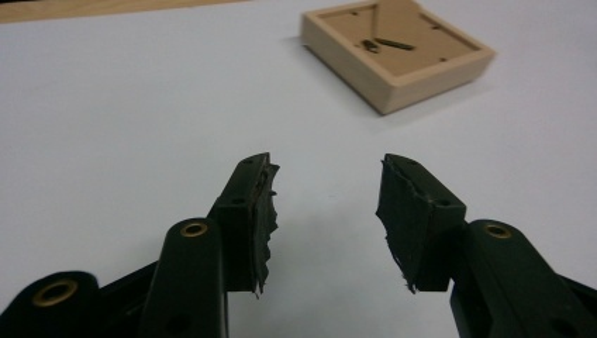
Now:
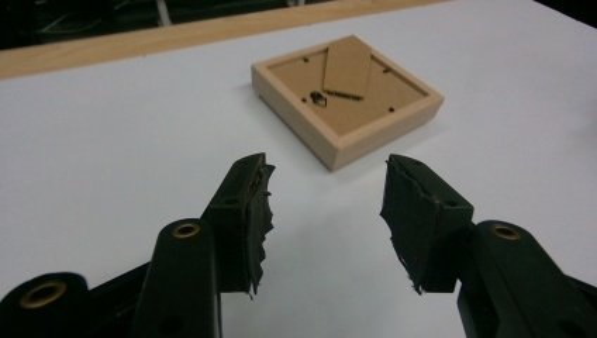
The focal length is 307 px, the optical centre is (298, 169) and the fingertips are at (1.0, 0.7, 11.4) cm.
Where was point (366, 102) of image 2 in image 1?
[418, 52]
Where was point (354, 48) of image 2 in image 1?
[403, 5]
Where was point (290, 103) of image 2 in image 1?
[344, 47]
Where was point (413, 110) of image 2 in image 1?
[464, 61]
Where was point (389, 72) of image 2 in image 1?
[438, 29]
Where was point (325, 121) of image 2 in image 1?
[380, 64]
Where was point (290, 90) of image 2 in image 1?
[343, 36]
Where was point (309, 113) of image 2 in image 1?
[363, 56]
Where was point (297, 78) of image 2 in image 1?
[348, 27]
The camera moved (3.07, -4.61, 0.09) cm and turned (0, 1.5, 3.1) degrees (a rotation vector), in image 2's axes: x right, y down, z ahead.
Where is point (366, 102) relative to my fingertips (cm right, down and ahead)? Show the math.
Match in image 1: (418, 52)
Lens distortion: small
Without the rotation = (418, 52) rotated by (0, -1.5, -3.1) degrees = (402, 47)
Parallax in y = 47 − 102 = -55 px
Pixels from centre = 47 − 169 = -122 px
Depth = (focal length × move down − pixels from centre × move ahead) / parallax = (307 × (-4.61) − (-122) × 0.09) / (-55) = (-1415.27 − (-10.98)) / (-55) = -1404.29 / (-55) = 25.5 cm
Right of the camera = (x − centre x) × depth / focal length = (366 − 298) × 25.5 / 307 = 5.6 cm
Down from the camera = (y − centre y) × depth / focal length = (102 − 169) × 25.5 / 307 = -5.6 cm
Offset = (right, down, depth) − fingertips = (5.6, -5.6, 25.5) − (1.0, 0.7, 11.4) = (4.6, -6.3, 14.1) cm
Would closing now pinch that exact spot? no
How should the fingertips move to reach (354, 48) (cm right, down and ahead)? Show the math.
Match in image 1: (403, 5)
Lens distortion: small
Without the rotation = (403, 5) rotated by (0, -1.5, -3.1) degrees = (385, 1)
Parallax in y = 1 − 48 = -47 px
Pixels from centre = 1 − 169 = -168 px
Depth = (focal length × move down − pixels from centre × move ahead) / parallax = (307 × (-4.61) − (-168) × 0.09) / (-47) = (-1415.27 − (-15.12)) / (-47) = -1400.15 / (-47) = 29.8 cm
Right of the camera = (x − centre x) × depth / focal length = (354 − 298) × 29.8 / 307 = 5.4 cm
Down from the camera = (y − centre y) × depth / focal length = (48 − 169) × 29.8 / 307 = -11.7 cm
Offset = (right, down, depth) − fingertips = (5.4, -11.7, 29.8) − (1.0, 0.7, 11.4) = (4.4, -12.4, 18.4) cm
Would closing now pinch that exact spot? no
